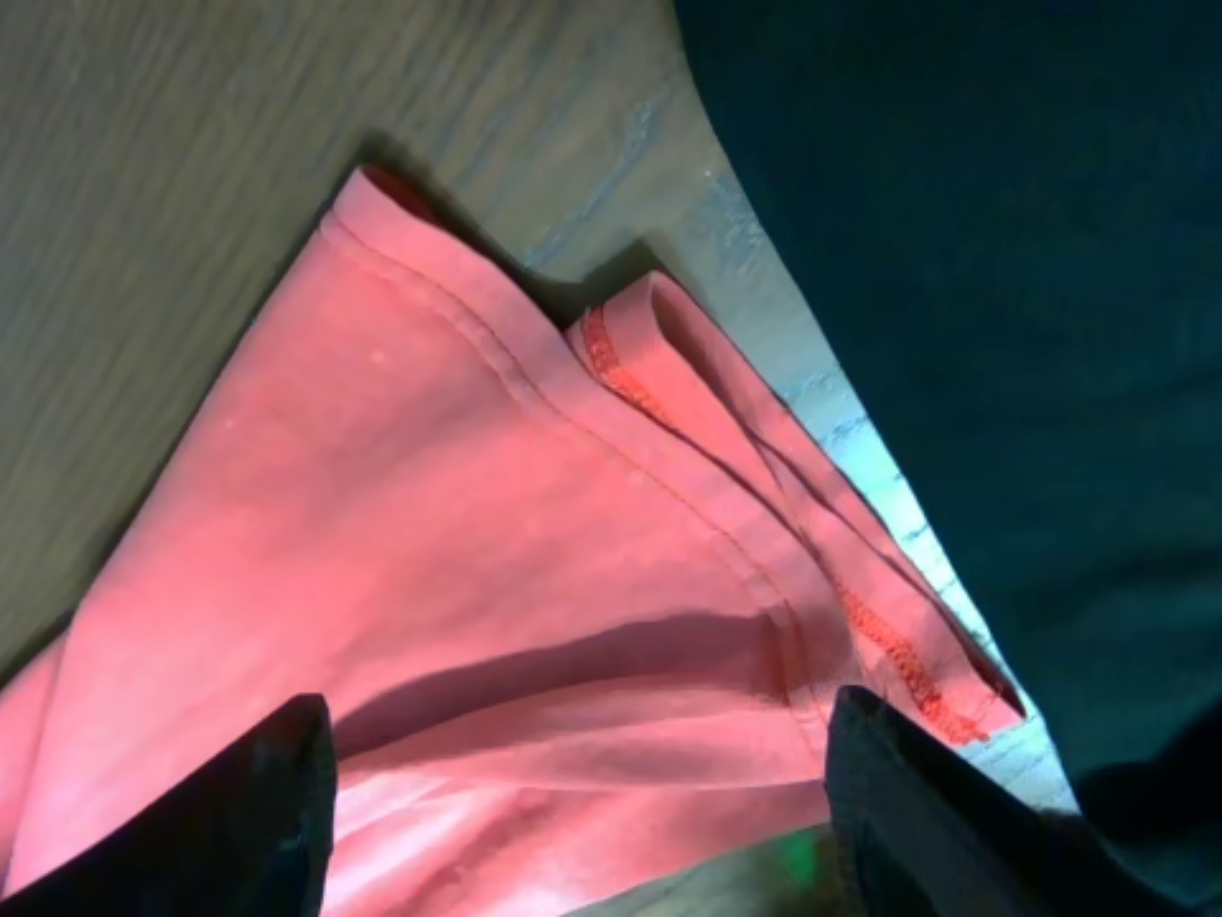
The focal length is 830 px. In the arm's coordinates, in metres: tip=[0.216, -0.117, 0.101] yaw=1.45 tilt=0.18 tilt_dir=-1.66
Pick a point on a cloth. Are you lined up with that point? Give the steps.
Cloth: at (507, 531)
Spot straight below the gripper: (660, 411)
Offset right in the image ≈ -0.040 m
Offset up in the image ≈ -0.039 m
Image right, in the arm's axes = (cos(yaw), sin(yaw)) = (cos(1.45), sin(1.45)) = (0.121, 0.993)
Image up, in the arm's axes = (-sin(yaw), cos(yaw)) = (-0.993, 0.121)
Move = offset right × image right + offset up × image up = -0.040 × (0.121, 0.993) + (-0.039) × (-0.993, 0.121) = (0.034, -0.044) m
Target = tip + move = (0.216, -0.117) + (0.034, -0.044) = (0.250, -0.161) m
Distance to move = √(0.034² + (-0.044)²) = 0.056 m
Lined up (within 0.02 m)? 0.056 ≥ 0.02, so no
